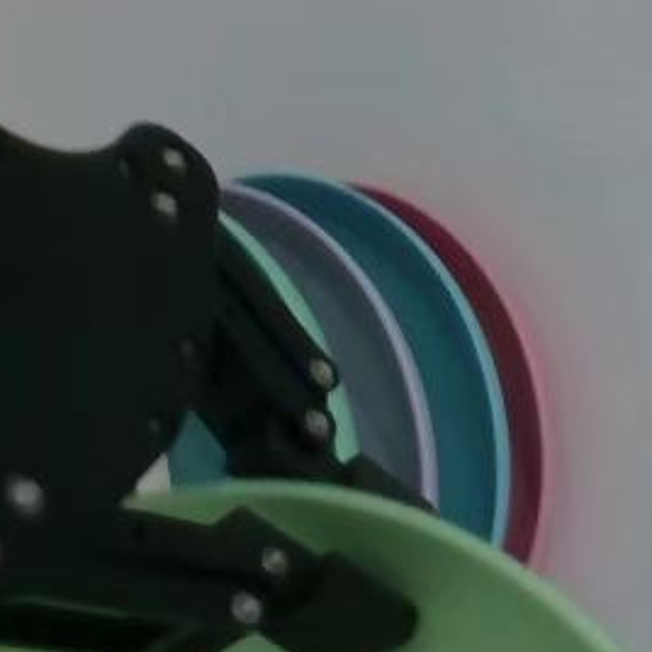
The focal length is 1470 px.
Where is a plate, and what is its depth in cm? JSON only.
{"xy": [371, 353], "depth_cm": 44.3}
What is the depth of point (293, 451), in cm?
26.0
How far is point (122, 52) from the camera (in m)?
0.597
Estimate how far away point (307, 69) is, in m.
0.550
